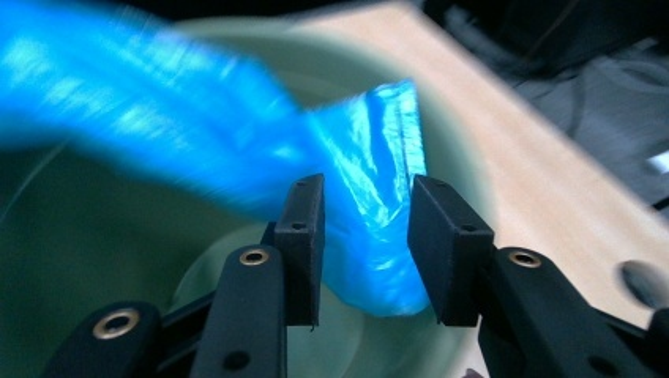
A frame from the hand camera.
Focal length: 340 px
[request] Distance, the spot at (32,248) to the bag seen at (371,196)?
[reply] about 166 millimetres
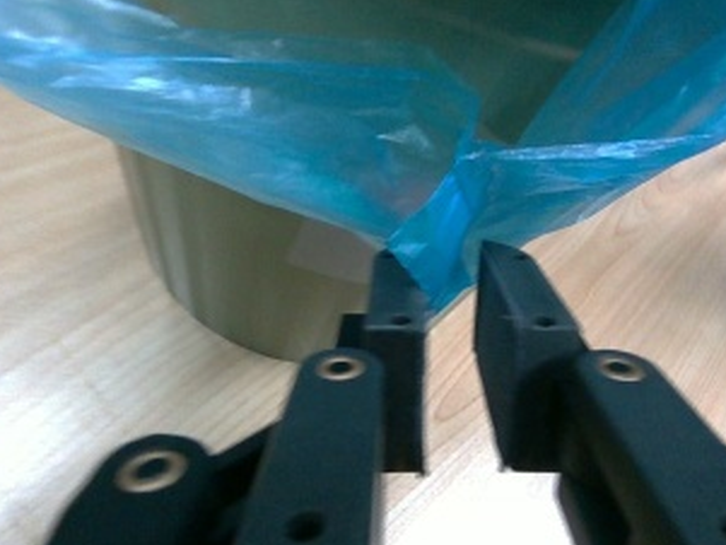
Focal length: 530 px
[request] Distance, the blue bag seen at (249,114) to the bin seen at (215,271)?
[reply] about 94 millimetres
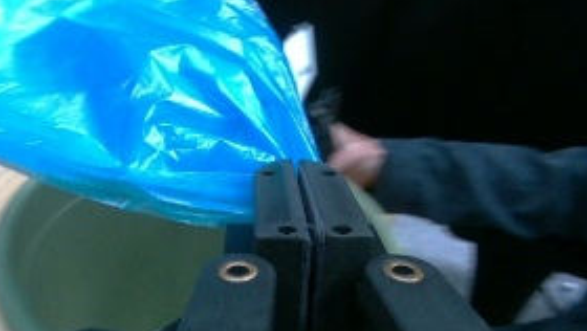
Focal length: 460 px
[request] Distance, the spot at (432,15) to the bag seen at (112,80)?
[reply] about 1127 millimetres
